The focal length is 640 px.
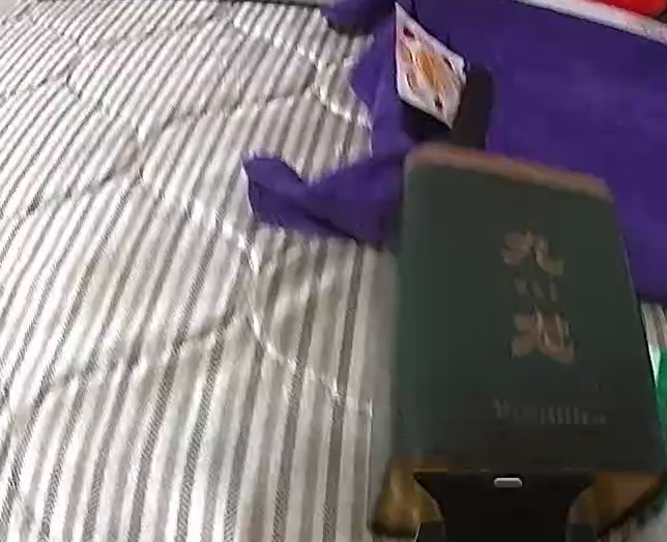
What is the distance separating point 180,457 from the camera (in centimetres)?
20.4

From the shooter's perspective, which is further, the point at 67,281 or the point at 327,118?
the point at 327,118

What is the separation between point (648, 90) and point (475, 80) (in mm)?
132

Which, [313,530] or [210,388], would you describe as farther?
[210,388]

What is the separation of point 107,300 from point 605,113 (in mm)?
297

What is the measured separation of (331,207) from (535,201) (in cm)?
8.0

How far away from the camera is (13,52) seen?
14.30 inches

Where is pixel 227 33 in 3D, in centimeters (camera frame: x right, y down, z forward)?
(-7.3, -14.9, 38.1)

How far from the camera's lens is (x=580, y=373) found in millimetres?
160

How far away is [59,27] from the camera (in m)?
0.382

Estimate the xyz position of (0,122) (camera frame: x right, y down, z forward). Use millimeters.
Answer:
(-191, -88, 318)

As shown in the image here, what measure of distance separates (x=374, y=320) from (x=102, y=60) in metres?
0.244

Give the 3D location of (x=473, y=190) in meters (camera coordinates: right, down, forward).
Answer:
(0.045, -0.027, 0.206)

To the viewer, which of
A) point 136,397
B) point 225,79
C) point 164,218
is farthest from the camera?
point 225,79

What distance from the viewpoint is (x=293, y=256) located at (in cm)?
26.6

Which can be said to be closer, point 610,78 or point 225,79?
point 225,79

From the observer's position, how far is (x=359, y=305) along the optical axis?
251mm

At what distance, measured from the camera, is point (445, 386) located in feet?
0.513

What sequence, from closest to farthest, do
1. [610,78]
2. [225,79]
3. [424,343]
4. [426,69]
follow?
[424,343]
[426,69]
[225,79]
[610,78]

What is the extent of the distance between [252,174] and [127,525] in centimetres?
14.2

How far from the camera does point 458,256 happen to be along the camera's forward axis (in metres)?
0.186

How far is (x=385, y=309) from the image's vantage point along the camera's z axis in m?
0.252

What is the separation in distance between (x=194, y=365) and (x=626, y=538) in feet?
0.545
